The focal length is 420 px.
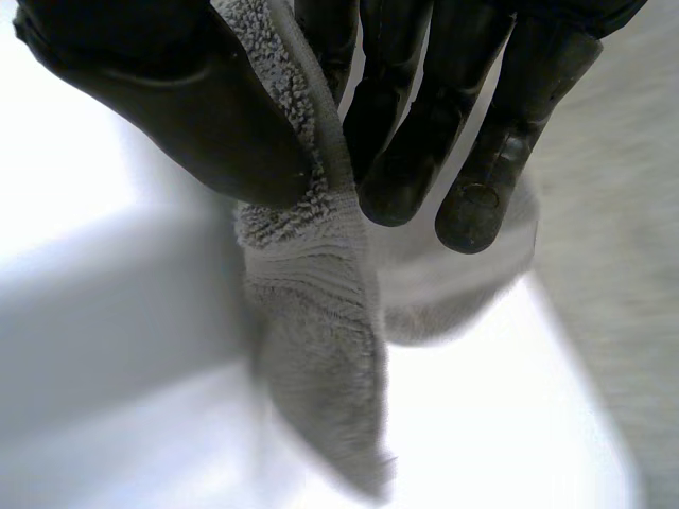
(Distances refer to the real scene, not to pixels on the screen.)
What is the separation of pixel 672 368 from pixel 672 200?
0.218 metres

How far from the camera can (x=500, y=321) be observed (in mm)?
473

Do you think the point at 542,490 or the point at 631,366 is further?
the point at 631,366

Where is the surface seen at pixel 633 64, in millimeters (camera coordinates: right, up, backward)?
(378, 237, -525)

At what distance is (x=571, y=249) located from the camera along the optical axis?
0.594 metres

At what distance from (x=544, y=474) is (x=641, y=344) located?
0.989 feet

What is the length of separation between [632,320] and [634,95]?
0.968 ft

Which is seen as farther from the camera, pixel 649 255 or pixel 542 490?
pixel 649 255

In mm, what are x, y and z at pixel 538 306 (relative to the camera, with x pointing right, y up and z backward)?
(285, -79, -586)

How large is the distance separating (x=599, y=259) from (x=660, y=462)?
286 mm

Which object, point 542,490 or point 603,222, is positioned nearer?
point 542,490

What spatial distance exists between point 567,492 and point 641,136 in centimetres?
43.6

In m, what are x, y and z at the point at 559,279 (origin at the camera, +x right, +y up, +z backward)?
(0.327, -0.042, -0.608)

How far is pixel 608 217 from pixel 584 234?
3.7 cm

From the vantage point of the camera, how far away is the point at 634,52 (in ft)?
1.714

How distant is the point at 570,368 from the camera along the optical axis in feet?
1.828

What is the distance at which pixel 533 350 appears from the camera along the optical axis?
1.628 ft

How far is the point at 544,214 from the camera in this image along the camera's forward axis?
2.000ft

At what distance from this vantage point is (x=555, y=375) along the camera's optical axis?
503mm

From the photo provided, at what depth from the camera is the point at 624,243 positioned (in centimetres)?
55.5

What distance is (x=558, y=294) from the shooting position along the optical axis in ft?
2.006
